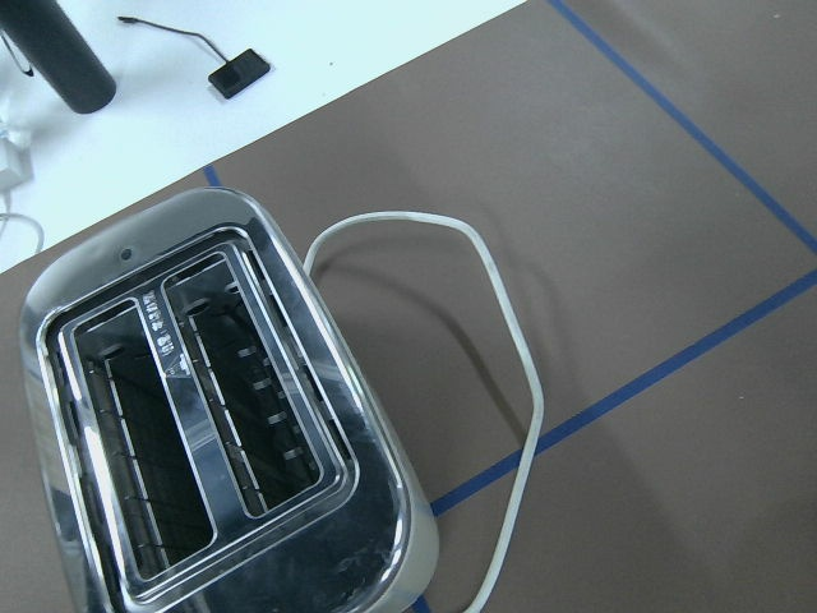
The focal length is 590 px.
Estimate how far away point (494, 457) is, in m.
0.44
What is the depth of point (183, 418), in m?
0.29
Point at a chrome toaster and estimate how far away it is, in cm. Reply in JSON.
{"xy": [227, 473], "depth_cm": 27.2}
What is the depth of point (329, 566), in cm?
24.9
